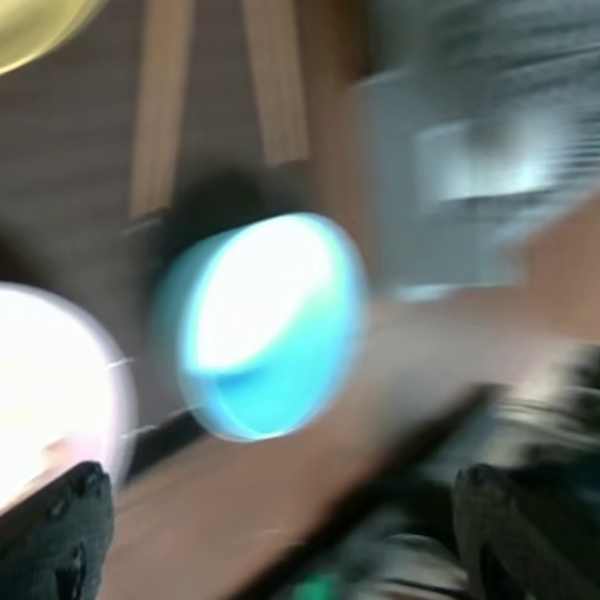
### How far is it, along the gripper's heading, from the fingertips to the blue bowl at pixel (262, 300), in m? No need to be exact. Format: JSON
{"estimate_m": 0.21}

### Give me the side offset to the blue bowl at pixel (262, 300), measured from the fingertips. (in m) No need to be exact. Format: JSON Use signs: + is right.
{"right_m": -0.01}

